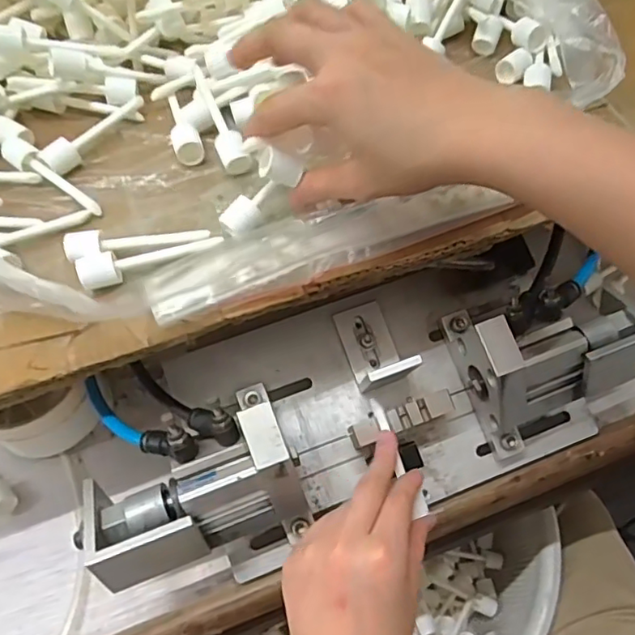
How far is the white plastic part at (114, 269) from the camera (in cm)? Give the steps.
Endpoints: (78, 277), (223, 239)
True size: about 8.8 cm
Apparent size = sqrt((223 - 78)^2 + (277 - 239)^2) = 150 px
Focal length: about 570 px
Distance = focal length * true size / apparent size = 570 * 8.8 / 150 = 33.4 cm
